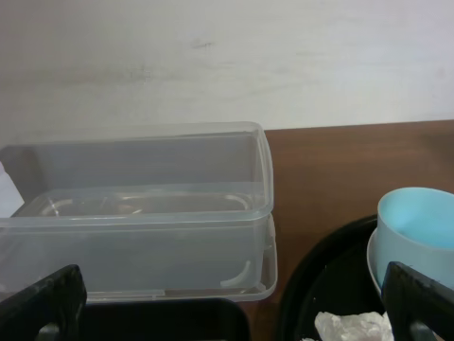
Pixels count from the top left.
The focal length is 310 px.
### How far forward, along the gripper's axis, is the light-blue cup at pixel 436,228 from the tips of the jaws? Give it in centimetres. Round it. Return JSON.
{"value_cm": 15}

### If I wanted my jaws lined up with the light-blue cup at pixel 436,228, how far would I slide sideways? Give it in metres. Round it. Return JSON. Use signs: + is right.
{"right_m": 0.18}

